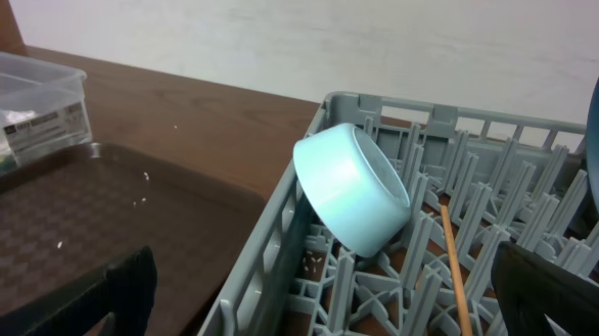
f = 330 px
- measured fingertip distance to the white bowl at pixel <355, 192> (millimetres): 146
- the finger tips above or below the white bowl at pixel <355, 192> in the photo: below
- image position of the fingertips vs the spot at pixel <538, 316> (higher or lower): higher
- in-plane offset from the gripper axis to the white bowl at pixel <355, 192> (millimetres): 22 to the right and 55 down
